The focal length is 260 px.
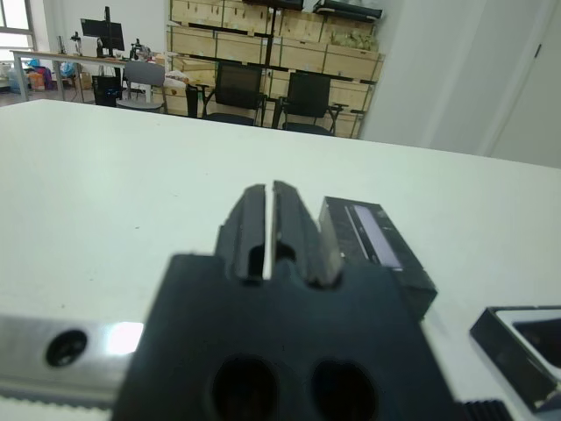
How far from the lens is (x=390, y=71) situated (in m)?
2.31

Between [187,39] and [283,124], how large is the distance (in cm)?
127.8

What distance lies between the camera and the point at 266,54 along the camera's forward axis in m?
2.53

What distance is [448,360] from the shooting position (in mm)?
138

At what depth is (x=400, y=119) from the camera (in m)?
2.40

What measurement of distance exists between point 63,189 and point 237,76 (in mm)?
2588

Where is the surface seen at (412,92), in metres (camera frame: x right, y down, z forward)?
(1.281, -1.061, 2.279)

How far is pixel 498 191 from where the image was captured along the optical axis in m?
0.43

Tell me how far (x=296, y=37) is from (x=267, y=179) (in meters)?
2.73

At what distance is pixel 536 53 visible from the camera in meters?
1.82

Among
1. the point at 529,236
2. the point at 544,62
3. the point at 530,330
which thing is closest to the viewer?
the point at 530,330

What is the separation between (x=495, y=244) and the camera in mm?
265

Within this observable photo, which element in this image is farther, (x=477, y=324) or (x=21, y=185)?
(x=21, y=185)

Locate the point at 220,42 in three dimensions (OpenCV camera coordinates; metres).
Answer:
(-0.464, -1.669, 2.533)

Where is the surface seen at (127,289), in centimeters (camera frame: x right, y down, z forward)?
(-8.2, 4.6, 15.2)

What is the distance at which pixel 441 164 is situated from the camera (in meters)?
0.54

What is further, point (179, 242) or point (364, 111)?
point (364, 111)

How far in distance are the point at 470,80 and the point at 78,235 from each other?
279.0 cm

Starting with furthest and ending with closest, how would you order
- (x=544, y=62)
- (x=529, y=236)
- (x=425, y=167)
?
(x=544, y=62) → (x=425, y=167) → (x=529, y=236)

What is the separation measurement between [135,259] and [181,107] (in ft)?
8.84

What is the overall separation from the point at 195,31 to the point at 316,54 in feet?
3.95

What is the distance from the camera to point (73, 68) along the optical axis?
10.969ft
